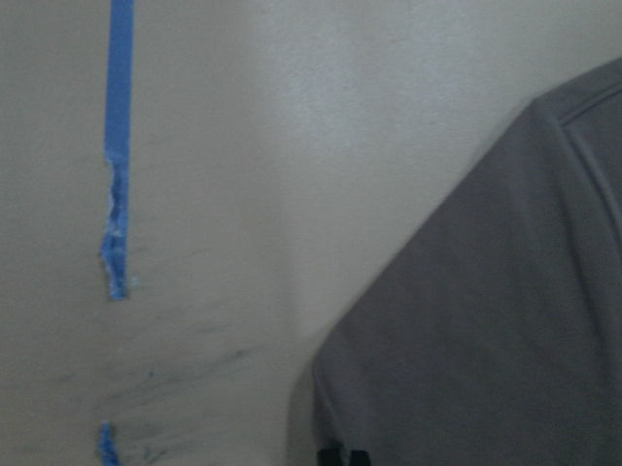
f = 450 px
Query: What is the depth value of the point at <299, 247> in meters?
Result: 0.187
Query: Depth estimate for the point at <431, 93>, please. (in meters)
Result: 0.211
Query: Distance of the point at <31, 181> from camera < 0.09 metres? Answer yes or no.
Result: no
